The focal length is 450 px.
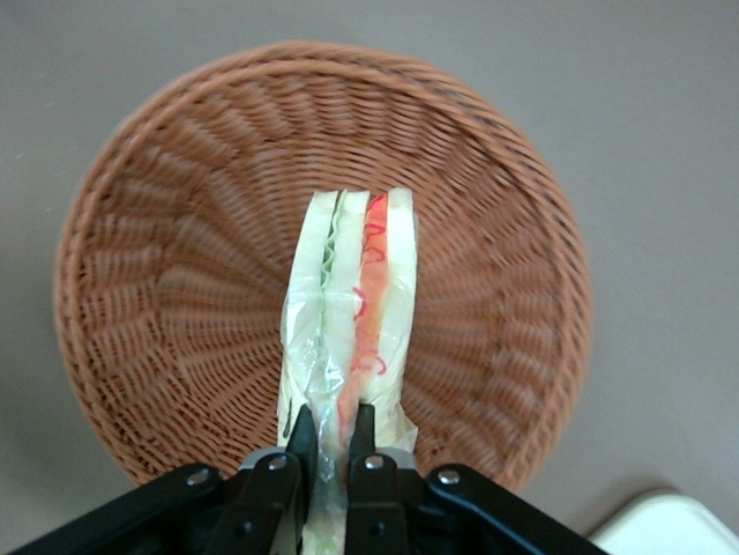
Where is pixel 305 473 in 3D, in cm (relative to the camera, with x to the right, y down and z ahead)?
(-1.9, 5.3, 12.5)

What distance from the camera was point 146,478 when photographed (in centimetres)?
26.5

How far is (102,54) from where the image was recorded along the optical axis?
273 millimetres

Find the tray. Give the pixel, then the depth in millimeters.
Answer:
[676, 526], 318 millimeters

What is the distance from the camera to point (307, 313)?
154 millimetres

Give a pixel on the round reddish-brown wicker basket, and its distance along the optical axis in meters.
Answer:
(174,290), 0.287 meters

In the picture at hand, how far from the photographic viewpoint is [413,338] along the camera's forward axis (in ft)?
0.94

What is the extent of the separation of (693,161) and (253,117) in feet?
0.87

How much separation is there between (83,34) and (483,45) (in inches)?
9.52

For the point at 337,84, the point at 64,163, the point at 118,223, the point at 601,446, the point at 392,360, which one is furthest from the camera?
the point at 601,446

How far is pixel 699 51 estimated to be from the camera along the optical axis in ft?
0.87

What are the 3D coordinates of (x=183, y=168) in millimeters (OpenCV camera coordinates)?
(-109, -66, 256)

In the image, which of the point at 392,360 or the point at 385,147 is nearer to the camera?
the point at 392,360

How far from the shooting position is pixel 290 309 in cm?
15.5

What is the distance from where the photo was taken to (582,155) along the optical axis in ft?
0.91

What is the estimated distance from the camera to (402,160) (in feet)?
0.87

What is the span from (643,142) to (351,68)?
0.19 meters

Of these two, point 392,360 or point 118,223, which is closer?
point 392,360

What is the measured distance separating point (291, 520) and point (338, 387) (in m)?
0.05
